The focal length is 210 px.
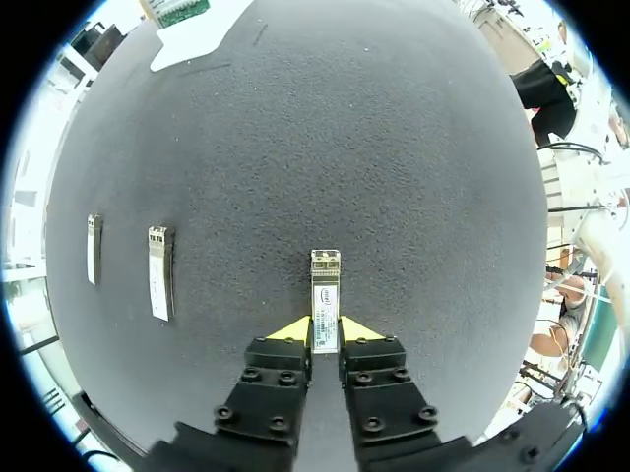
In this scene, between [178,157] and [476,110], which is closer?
[178,157]

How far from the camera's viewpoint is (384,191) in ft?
0.369

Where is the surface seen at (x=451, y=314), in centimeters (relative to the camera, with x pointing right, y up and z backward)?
(8.6, -5.1, -11.6)

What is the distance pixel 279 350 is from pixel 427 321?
3.72 inches

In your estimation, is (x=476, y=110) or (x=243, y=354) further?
(x=476, y=110)

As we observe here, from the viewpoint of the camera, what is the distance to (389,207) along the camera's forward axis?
0.113 metres

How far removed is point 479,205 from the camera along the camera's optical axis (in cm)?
12.0

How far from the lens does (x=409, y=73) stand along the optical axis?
117 millimetres

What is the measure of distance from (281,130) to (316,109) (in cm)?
2.6

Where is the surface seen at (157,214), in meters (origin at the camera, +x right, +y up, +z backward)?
(-0.106, 0.016, -0.099)

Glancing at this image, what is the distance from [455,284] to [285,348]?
112 millimetres

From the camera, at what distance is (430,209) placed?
115 mm

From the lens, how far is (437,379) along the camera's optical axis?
11.5cm

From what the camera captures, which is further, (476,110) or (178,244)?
(476,110)

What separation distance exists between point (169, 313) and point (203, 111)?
0.134 m

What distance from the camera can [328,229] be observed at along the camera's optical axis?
10.9 cm

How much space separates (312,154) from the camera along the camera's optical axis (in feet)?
0.357

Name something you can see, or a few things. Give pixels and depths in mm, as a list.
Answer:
- optical module (326, 283): 101 mm
